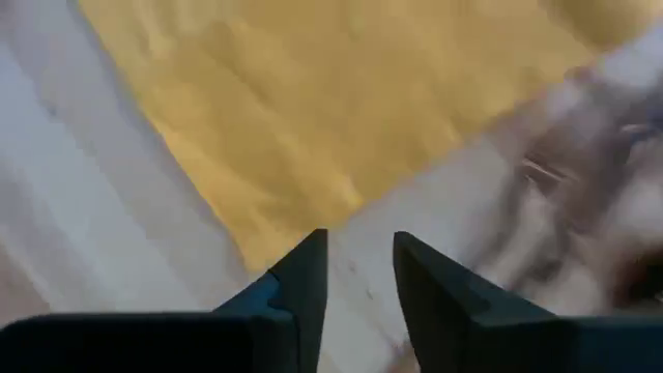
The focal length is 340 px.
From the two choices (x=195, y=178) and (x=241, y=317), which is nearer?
(x=241, y=317)

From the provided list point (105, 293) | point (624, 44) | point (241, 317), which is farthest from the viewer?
point (105, 293)

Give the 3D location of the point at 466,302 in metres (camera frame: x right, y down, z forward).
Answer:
(0.025, 0.021, 0.062)

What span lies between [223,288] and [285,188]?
68 millimetres

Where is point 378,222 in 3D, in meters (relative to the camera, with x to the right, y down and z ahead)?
(0.023, 0.017, 0.168)

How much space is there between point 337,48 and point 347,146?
47mm

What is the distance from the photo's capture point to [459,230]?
0.531 ft

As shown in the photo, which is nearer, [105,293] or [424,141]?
[424,141]

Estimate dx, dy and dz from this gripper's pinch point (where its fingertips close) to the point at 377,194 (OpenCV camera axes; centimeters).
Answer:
(1.2, -1.6, 5.8)

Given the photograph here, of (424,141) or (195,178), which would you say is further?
(195,178)

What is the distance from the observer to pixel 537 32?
14.6 cm

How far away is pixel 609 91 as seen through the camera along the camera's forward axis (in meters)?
0.14

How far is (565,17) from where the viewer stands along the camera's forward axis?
0.14 meters

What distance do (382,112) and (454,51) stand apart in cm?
4.2

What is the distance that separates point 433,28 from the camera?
154 millimetres

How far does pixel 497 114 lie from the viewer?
0.15 metres

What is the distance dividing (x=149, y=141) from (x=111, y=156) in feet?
0.09

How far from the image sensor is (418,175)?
16.2 cm

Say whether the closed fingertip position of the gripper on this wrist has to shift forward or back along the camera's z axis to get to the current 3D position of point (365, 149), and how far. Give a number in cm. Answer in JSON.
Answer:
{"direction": "forward", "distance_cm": 5.6}

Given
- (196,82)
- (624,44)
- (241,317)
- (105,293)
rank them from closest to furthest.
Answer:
(241,317) → (624,44) → (196,82) → (105,293)

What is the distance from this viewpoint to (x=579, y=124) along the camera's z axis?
0.15 meters

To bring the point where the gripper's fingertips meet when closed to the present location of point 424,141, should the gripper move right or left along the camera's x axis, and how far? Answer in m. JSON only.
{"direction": "right", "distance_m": 0.033}

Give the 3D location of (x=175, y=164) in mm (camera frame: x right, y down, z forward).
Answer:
(-86, -13, 184)

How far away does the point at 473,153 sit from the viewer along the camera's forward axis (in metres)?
0.16

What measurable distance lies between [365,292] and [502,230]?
0.241 feet

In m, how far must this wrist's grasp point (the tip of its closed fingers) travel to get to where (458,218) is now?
0.07
